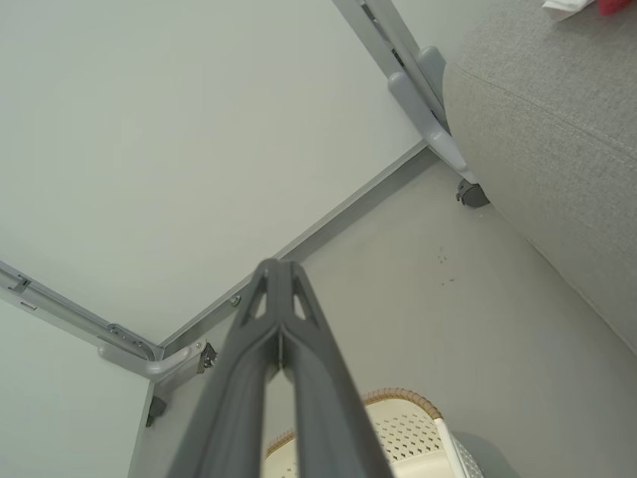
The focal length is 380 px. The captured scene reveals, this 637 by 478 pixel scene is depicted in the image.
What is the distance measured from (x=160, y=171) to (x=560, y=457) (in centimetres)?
79.8

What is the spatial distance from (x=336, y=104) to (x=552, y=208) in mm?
525

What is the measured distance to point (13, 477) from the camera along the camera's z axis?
0.591 meters

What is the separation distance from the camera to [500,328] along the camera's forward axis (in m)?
0.572

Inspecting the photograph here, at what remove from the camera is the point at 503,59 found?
36.3 centimetres

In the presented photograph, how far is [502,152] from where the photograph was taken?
371 millimetres

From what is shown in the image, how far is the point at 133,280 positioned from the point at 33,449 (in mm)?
418

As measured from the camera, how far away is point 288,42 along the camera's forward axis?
0.685m

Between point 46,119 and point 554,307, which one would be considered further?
point 46,119

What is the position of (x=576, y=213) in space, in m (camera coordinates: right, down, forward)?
(0.183, -0.019, 0.292)

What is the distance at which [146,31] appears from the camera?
63.0cm

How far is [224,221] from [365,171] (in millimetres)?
345

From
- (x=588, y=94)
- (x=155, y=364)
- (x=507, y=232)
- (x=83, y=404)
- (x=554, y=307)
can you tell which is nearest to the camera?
(x=588, y=94)

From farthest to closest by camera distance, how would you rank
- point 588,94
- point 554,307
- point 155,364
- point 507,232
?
point 155,364, point 507,232, point 554,307, point 588,94

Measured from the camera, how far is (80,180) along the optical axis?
75.6cm

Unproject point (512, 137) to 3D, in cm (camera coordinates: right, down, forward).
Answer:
(16.6, -8.8, 34.7)

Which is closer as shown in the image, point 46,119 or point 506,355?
point 506,355

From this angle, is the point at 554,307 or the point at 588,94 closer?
the point at 588,94

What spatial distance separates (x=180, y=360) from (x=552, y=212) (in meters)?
0.885

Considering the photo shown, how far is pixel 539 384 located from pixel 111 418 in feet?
2.788

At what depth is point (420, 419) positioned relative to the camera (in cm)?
46.0

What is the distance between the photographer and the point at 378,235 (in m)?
0.862

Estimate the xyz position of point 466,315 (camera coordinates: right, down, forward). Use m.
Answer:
(0.227, 0.120, 0.616)
